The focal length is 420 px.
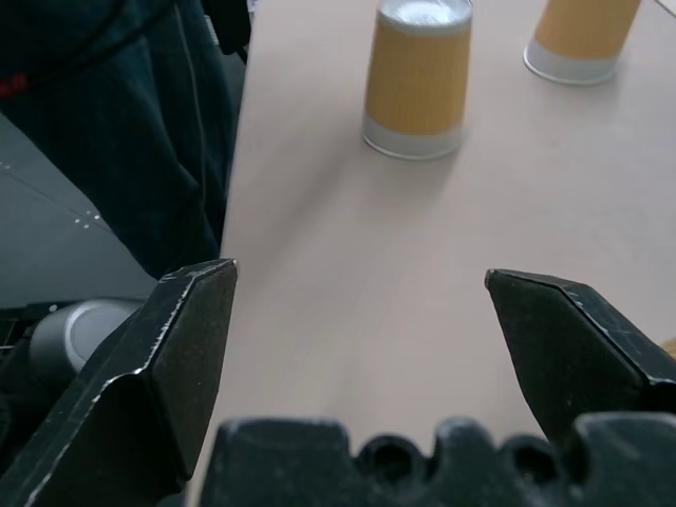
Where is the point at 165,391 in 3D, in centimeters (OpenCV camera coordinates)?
(-2.5, 2.0, 6.1)

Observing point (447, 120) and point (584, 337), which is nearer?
point (584, 337)

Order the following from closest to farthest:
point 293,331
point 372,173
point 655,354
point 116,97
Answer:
point 655,354
point 293,331
point 372,173
point 116,97

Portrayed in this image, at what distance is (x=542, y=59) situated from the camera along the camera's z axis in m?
0.35

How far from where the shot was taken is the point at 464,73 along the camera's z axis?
255 millimetres

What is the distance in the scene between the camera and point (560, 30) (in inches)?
12.67

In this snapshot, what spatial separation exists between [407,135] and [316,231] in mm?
91

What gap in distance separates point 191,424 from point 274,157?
9.77 inches

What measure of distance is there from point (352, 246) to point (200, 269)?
167 millimetres

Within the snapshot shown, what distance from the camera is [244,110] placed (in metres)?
0.33

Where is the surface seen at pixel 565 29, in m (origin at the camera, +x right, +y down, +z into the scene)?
(0.180, -0.174, 0.319)

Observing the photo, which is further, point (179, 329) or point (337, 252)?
point (337, 252)

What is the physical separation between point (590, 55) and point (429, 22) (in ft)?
0.60

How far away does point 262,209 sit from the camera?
267mm

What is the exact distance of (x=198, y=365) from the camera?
73mm

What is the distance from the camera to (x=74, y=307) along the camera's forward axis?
0.35m

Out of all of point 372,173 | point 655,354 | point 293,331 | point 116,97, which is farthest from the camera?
point 116,97

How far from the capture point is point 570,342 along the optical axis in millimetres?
71

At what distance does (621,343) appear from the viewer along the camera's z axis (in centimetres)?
6.3

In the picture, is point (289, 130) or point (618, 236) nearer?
point (618, 236)

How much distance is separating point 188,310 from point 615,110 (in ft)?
1.20

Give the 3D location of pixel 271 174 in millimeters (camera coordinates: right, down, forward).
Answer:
(-42, -54, 287)
